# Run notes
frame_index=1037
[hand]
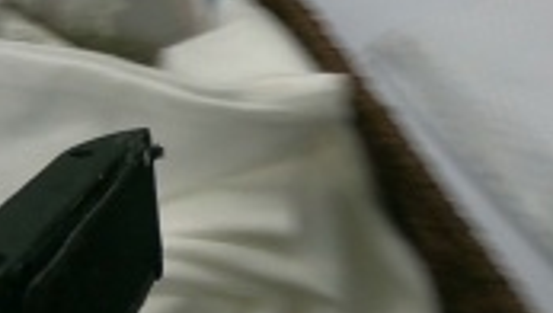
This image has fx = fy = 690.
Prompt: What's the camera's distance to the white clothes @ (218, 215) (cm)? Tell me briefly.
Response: 19.5 centimeters from the camera.

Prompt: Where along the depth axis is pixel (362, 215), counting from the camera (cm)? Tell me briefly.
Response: The depth is 20.5 centimeters.

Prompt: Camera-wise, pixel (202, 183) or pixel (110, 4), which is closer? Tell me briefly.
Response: Pixel (202, 183) sits closer.

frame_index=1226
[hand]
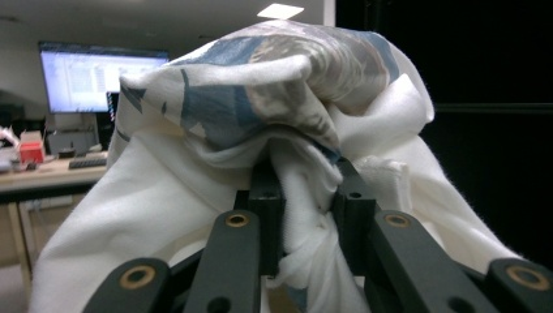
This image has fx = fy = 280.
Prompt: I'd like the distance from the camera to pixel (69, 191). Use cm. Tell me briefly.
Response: 92.6 centimeters.

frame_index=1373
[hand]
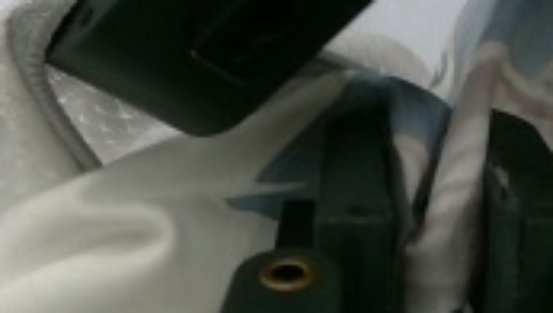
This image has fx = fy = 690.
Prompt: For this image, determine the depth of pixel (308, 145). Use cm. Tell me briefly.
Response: Somewhere near 10.6 centimeters.

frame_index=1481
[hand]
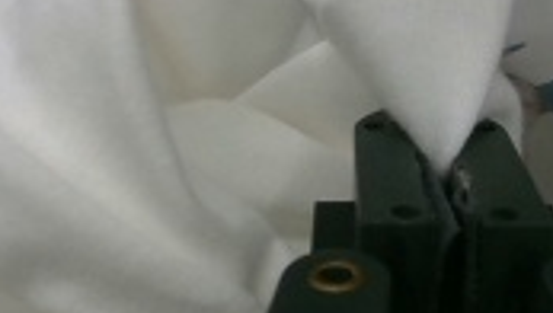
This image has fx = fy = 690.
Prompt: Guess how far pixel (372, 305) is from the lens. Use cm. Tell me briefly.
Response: Its depth is about 6.6 centimeters.

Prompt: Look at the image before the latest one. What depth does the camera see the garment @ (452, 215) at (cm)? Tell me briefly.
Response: Roughly 8.6 centimeters from the viewpoint.

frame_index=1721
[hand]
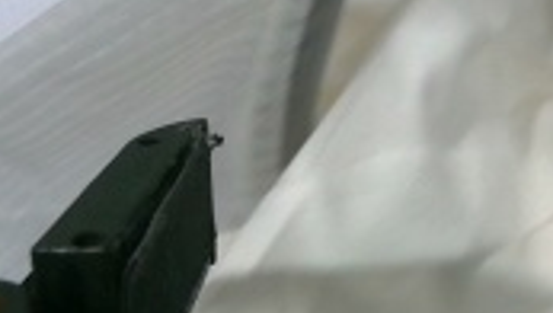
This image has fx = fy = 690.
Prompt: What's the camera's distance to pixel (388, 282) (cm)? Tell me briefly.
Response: Depth: 19.7 centimeters.

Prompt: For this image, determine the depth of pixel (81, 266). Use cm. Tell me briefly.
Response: It's about 7.0 centimeters away.

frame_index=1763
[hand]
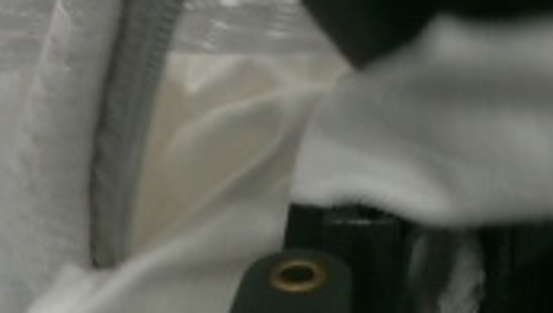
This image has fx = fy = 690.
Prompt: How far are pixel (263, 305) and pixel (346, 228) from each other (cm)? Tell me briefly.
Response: Roughly 1.7 centimeters in a straight line.

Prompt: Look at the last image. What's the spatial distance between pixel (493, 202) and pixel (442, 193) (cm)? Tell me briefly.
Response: That's roughly 0.6 centimeters.

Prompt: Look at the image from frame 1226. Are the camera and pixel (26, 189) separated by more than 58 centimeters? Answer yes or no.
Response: Yes.

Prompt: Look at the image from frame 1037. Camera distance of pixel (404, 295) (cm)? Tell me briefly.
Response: Estimated at 19.7 centimeters.

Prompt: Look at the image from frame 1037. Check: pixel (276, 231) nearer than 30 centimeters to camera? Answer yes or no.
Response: Yes.

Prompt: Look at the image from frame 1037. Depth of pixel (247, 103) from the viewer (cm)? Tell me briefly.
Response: Close to 19.5 centimeters.

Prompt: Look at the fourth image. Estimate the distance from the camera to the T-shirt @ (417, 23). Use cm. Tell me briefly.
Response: Estimated at 9.5 centimeters.

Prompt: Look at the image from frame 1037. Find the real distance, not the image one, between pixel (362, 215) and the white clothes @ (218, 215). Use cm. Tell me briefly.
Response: roughly 4.2 centimeters

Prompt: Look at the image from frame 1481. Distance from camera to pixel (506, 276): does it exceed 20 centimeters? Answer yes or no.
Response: No.

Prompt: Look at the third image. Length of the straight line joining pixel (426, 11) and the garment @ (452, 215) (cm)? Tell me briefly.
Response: About 22.7 centimeters, straight-line.

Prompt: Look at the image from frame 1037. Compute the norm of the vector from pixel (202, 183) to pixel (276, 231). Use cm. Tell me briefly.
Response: About 2.7 centimeters apart.

